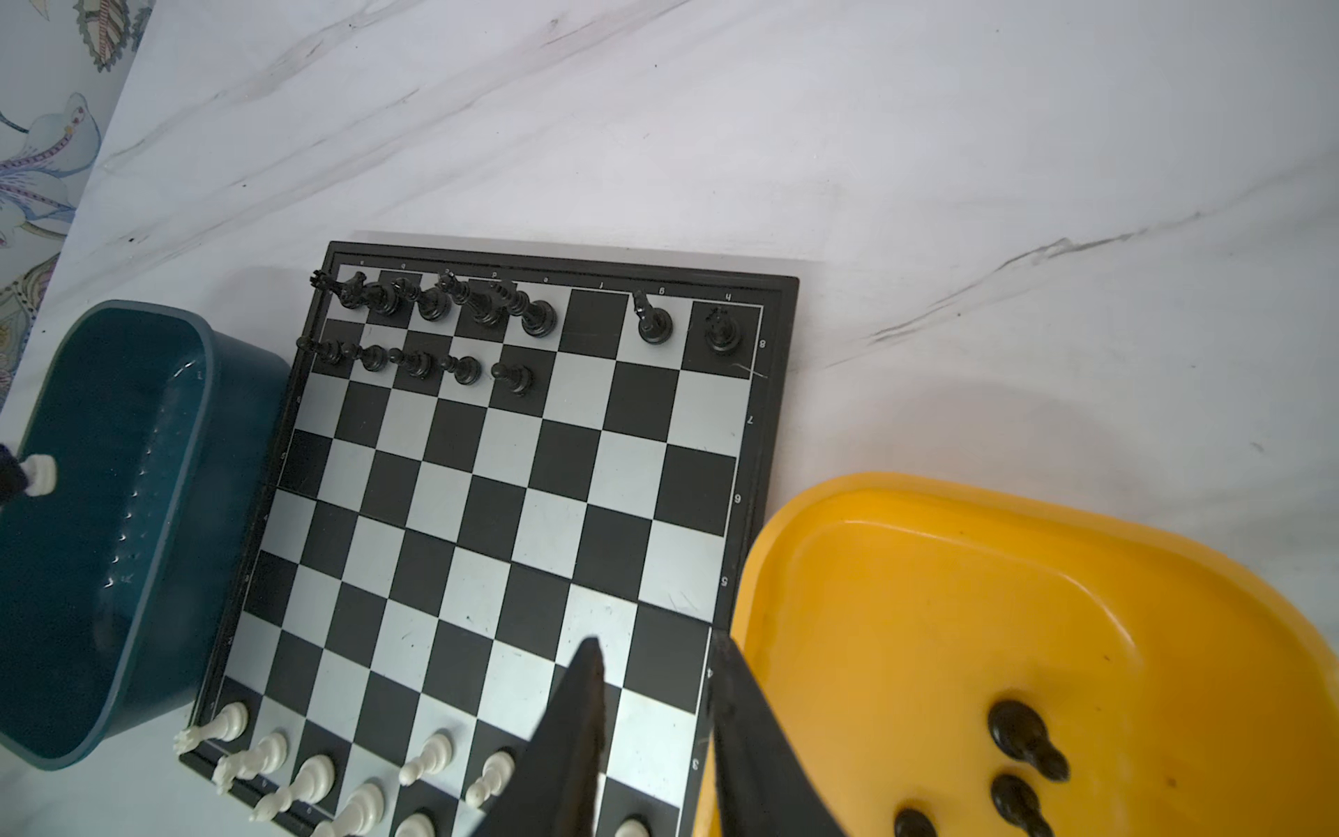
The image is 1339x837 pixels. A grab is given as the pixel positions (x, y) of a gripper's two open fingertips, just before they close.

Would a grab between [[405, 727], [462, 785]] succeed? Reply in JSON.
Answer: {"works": true}

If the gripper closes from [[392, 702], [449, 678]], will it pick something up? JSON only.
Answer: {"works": false, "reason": "misses"}

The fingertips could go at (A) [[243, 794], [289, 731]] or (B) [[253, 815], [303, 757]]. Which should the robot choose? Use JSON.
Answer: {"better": "A", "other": "slips"}

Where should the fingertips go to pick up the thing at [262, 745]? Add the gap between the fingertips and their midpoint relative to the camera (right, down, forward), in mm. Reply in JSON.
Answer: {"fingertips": [[262, 816], [264, 701]], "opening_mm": 52, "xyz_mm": [-214, 187, 258]}

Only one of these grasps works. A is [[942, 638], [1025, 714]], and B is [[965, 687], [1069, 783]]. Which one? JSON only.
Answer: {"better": "B", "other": "finger_hits_object"}

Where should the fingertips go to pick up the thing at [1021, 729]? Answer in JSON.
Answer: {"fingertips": [[958, 672], [1084, 794]]}

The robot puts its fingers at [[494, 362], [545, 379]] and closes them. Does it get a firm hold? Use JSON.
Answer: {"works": true}

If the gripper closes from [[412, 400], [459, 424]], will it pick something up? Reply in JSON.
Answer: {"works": false, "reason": "misses"}

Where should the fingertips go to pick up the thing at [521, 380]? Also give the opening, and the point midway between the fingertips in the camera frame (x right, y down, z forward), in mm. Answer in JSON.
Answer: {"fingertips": [[499, 392], [530, 356]], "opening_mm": 26, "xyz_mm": [-76, -11, 259]}

